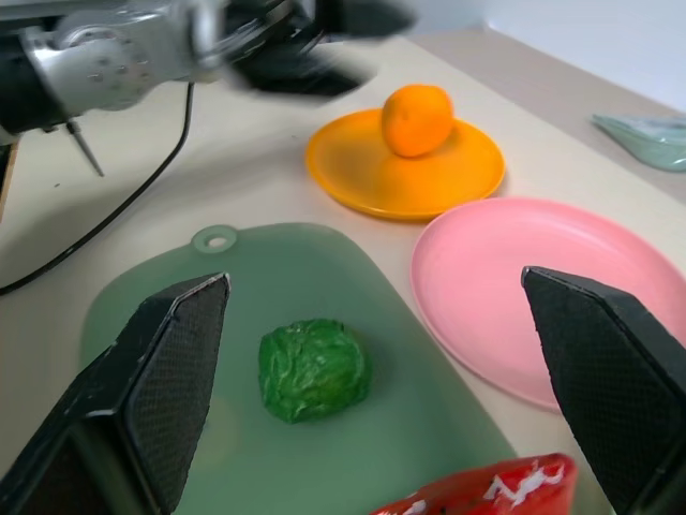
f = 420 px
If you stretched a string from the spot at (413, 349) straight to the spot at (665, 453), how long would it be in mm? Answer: 221
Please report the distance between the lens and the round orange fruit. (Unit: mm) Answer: 407
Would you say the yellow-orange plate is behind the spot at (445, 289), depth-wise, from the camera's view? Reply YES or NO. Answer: YES
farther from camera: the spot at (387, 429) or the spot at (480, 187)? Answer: spot at (480, 187)
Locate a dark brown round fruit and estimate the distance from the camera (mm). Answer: not found
